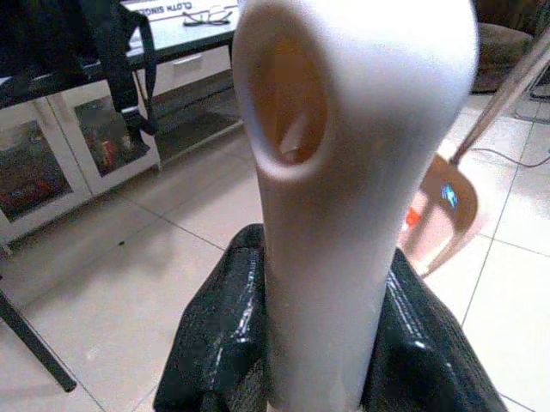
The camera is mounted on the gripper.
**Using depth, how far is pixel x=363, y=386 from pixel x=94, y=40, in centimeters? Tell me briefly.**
My estimate is 57.6 cm.

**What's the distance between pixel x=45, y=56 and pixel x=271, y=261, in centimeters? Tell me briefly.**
About 59.1 cm, straight-line.

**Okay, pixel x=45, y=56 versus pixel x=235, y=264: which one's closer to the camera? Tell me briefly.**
The closer one is pixel x=235, y=264.

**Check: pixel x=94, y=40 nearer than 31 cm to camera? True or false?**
False.

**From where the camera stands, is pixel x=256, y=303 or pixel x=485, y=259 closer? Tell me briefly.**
It looks like pixel x=256, y=303 is nearer.

